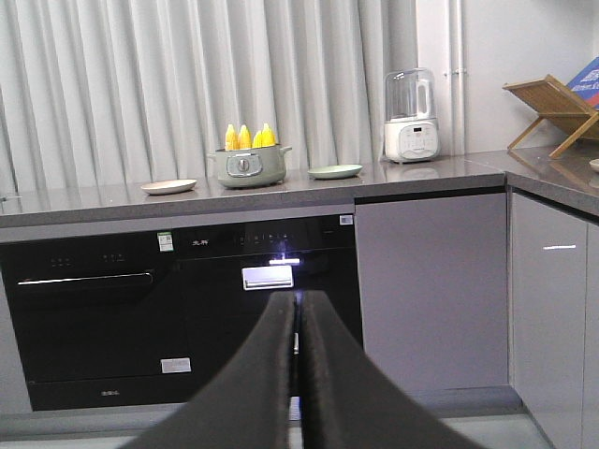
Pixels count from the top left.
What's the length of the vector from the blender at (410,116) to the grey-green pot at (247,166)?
The distance is about 2.4 feet.
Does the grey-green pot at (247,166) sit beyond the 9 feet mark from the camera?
No.
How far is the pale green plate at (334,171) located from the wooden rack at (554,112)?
Close to 2.7 feet.
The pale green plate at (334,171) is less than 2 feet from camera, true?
No.
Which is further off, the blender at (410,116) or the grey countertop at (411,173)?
The blender, it's more distant.
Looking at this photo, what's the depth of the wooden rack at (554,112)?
It's about 5.6 feet away.
